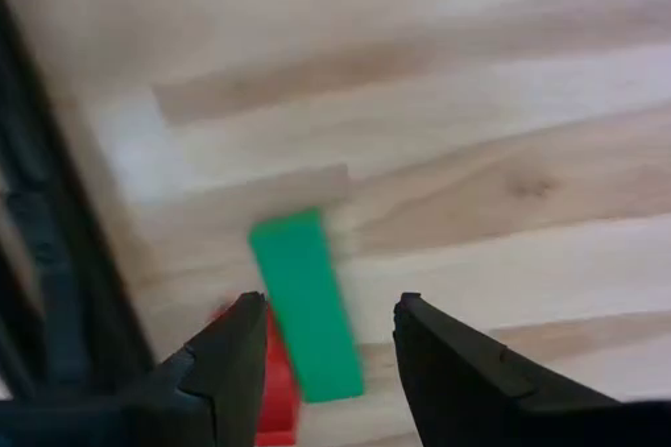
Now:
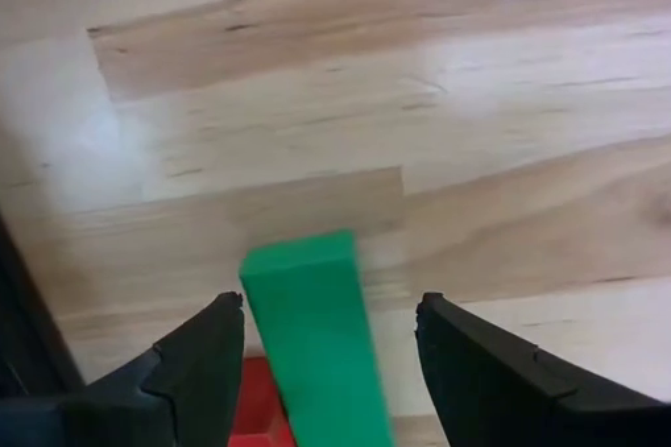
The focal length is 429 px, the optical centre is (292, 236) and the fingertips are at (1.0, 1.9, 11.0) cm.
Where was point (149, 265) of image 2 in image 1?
[187, 236]
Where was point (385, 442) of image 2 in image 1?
[354, 366]
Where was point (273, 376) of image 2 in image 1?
[273, 313]
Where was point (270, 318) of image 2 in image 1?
[270, 270]
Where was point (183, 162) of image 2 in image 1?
[208, 167]
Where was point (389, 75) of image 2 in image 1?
[338, 106]
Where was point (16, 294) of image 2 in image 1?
[103, 258]
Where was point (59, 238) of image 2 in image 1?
[129, 220]
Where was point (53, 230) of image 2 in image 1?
[126, 215]
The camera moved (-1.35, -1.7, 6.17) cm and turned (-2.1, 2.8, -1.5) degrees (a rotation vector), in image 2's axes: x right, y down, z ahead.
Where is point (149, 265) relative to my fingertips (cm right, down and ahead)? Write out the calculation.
Same point in image 1: (187, 236)
Lens distortion: small
Corrected for the turn = (187, 236) rotated by (2.1, -2.8, 1.5) degrees = (165, 217)
Shift in y = 217 - 265 = -48 px
Pixels from centre = 217 - 236 = -19 px
Depth = (focal length * move down - pixels from centre * move ahead) / shift = (429 * (-1.7) - (-19) * 6.17) / (-48) = (-729.3 - (-117.23)) / (-48) = -612.07 / (-48) = 12.8 cm
Right of the camera = (x - centre x) * depth / focal length = (149 - 292) * 12.8 / 429 = -4.3 cm
Down from the camera = (y - centre y) * depth / focal length = (265 - 236) * 12.8 / 429 = 0.9 cm
From the fingertips = (right, down, depth) - fingertips = (-4.3, 0.9, 12.8) - (1.0, 1.9, 11.0) = (-5.3, -1.0, 1.8) cm
Between the fingers? no
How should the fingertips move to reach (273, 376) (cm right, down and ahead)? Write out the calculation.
Same point in image 1: (273, 313)
Lens distortion: small
Corrected for the turn = (273, 313) rotated by (2.1, -2.8, 1.5) degrees = (250, 296)
Shift in y = 296 - 376 = -80 px
Pixels from centre = 296 - 236 = 60 px
Depth = (focal length * move down - pixels from centre * move ahead) / shift = (429 * (-1.7) - 60 * 6.17) / (-80) = (-729.3 - 370.2) / (-80) = -1099.5 / (-80) = 13.7 cm
Right of the camera = (x - centre x) * depth / focal length = (273 - 292) * 13.7 / 429 = -0.6 cm
Down from the camera = (y - centre y) * depth / focal length = (376 - 236) * 13.7 / 429 = 4.5 cm
From the fingertips = (right, down, depth) - fingertips = (-0.6, 4.5, 13.7) - (1.0, 1.9, 11.0) = (-1.6, 2.6, 2.7) cm
Between the fingers? no
